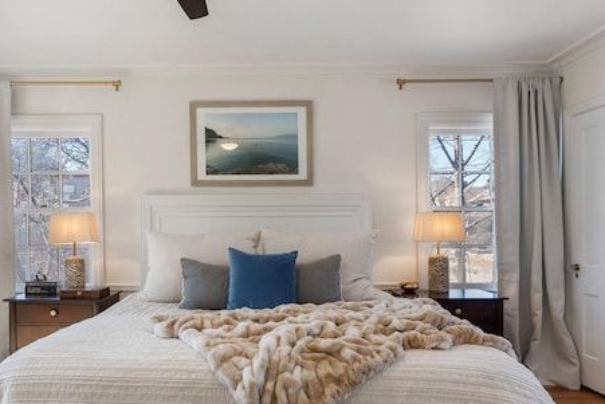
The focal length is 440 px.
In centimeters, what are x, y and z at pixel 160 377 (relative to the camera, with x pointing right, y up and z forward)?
(-50, -61, 146)

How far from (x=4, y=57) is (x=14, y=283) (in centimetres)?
175

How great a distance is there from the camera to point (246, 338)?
1.69m

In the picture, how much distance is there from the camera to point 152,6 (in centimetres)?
256

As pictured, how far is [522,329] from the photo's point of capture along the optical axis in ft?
11.7

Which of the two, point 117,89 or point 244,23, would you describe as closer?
point 244,23

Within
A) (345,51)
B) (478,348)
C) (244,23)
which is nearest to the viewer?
(478,348)

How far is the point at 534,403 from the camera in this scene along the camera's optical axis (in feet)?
5.03

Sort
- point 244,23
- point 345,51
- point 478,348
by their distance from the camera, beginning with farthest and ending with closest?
point 345,51 > point 244,23 > point 478,348

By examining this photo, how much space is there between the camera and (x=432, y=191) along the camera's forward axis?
12.6ft

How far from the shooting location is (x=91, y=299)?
2915 millimetres

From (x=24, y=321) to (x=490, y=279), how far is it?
11.9 ft

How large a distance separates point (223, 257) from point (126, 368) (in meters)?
1.39

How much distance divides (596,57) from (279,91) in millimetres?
2259

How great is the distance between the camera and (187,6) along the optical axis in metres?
2.04

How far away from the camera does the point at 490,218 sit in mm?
3869

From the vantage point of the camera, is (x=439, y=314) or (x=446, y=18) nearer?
(x=439, y=314)

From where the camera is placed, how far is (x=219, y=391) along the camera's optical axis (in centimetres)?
144

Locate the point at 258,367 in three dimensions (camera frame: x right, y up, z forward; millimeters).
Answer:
(-149, -550, 1425)

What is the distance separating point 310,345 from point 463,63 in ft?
9.58

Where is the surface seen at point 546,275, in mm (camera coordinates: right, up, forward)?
(1832, -570, 3534)

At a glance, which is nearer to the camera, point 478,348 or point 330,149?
point 478,348

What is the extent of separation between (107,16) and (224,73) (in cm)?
110
